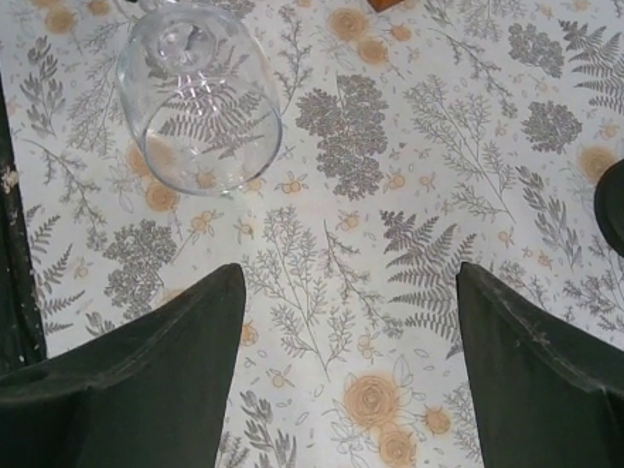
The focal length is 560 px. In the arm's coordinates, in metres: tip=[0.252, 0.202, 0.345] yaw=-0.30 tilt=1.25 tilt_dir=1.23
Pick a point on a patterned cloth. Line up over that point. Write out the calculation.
Patterned cloth: pixel (457, 120)
Spot straight below the gripper: (311, 377)
Gap right in the picture: about 0.136 m
Gap up in the picture: about 0.242 m
Picture right, in the arm's axes = (cos(yaw), sin(yaw)) = (cos(-0.30), sin(-0.30)) = (0.955, -0.296)
Picture up, in the arm's axes = (-sin(yaw), cos(yaw)) = (0.296, 0.955)
Move = gap right * picture right + gap up * picture up = 0.136 * (0.955, -0.296) + 0.242 * (0.296, 0.955) = (0.202, 0.191) m
Target = tip + move = (0.252, 0.202) + (0.202, 0.191) = (0.454, 0.393) m
Length of the move = sqrt(0.202^2 + 0.191^2) = 0.278 m
Lined up already (within 0.02 m)? 0.278 >= 0.02, so no
